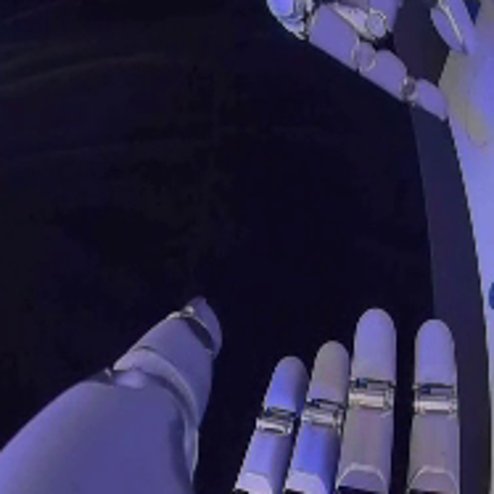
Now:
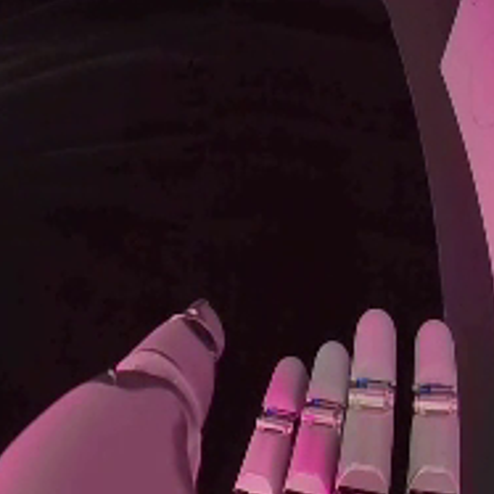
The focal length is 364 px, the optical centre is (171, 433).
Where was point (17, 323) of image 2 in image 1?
[18, 320]
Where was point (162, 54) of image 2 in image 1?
[165, 57]
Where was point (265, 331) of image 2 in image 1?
[262, 332]
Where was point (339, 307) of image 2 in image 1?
[336, 310]
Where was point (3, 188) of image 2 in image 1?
[7, 186]
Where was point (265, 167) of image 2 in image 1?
[265, 172]
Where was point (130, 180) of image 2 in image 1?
[132, 182]
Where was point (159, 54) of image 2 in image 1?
[163, 57]
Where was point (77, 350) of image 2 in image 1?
[78, 347]
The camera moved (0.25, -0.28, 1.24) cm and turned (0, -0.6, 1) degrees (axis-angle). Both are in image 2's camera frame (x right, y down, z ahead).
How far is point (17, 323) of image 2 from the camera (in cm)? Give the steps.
Same point in image 1: (18, 320)
Lens distortion: too large to triangulate
Depth: about 67.0 cm
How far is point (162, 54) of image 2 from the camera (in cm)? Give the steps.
Same point in image 1: (165, 57)
Lens distortion: too large to triangulate
Depth: about 70.6 cm
